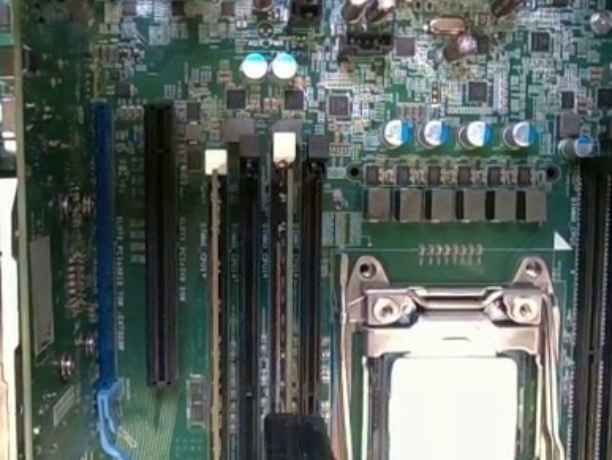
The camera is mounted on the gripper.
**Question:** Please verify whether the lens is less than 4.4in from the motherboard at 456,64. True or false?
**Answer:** false

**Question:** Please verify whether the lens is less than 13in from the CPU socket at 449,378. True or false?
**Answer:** true

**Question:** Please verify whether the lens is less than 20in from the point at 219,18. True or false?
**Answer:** true

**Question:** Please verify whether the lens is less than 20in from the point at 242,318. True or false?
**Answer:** true

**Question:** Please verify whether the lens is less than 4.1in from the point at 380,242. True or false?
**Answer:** false

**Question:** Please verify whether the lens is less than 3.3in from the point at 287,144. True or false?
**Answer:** false

